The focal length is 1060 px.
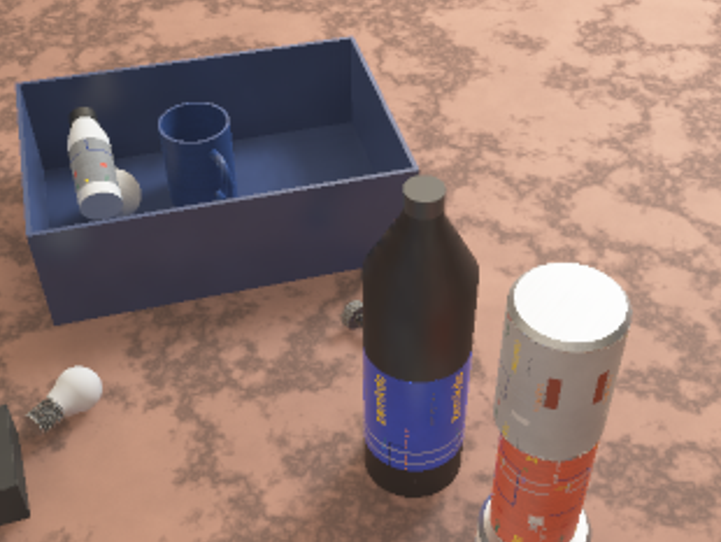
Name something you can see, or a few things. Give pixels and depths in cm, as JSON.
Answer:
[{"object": "bulb", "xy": [66, 398], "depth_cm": 96.3}, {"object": "bottle", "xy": [91, 166], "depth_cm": 110.6}]

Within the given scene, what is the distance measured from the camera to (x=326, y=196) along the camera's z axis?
41.46 inches

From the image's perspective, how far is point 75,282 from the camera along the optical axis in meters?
1.044

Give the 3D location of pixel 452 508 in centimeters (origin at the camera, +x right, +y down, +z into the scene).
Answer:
(8.0, 20.6, 91.1)

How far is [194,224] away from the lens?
3.391 feet

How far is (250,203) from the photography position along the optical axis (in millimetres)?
1034

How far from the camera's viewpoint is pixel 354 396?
39.52 inches

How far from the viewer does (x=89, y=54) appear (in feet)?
4.716

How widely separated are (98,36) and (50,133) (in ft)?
0.978

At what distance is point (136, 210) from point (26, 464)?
348mm

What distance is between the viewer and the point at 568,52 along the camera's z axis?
1.439 meters

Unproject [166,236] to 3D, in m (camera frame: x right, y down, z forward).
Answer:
(-0.187, -0.033, 1.034)

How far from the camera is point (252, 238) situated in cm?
106.5

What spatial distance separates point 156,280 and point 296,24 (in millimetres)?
563
